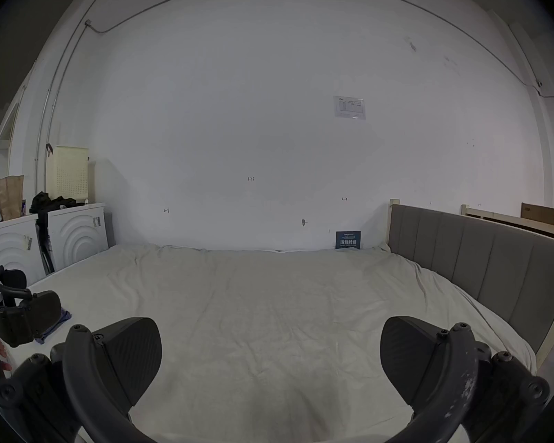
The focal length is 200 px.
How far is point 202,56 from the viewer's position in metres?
1.083

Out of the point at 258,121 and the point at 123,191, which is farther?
the point at 123,191

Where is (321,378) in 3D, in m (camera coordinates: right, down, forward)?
(0.097, 0.331, 0.320)

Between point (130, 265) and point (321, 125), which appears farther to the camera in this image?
point (321, 125)

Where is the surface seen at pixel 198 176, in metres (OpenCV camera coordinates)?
(-0.529, -0.304, 1.236)

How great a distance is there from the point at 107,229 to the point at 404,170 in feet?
7.975

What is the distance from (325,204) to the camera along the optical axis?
1236mm

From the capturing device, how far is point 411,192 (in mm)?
1197

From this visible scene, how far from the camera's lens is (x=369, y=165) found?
1186 millimetres

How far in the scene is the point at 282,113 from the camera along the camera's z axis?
3.793ft

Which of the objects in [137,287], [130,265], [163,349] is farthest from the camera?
[130,265]

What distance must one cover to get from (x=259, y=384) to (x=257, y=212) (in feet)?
3.378

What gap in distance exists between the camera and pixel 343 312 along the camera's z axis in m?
0.547

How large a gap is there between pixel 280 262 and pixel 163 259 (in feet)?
2.138

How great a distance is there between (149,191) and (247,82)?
1.065 m

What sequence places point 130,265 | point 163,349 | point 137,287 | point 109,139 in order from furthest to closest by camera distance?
point 109,139 > point 130,265 > point 137,287 > point 163,349

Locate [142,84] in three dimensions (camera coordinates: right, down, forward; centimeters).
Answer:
(-112.7, -116.9, 112.0)

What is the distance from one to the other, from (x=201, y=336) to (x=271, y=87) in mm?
1404

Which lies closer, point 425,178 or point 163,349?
point 163,349

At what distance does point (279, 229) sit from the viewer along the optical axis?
1.267 m

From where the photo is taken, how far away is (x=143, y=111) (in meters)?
1.165

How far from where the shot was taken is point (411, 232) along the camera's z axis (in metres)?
0.879

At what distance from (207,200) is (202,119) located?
0.577 meters
